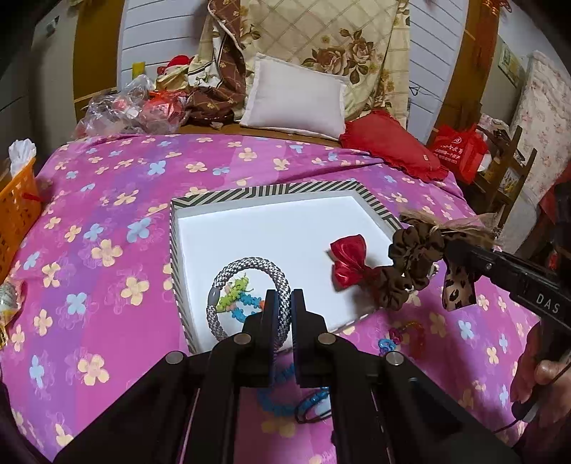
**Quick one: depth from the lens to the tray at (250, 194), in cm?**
32.0 centimeters

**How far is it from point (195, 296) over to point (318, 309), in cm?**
13.7 centimeters

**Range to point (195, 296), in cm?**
21.9 centimeters

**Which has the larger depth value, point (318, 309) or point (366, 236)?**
point (366, 236)

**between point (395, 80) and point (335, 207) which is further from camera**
point (395, 80)

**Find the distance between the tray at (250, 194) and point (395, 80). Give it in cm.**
91.0 centimeters

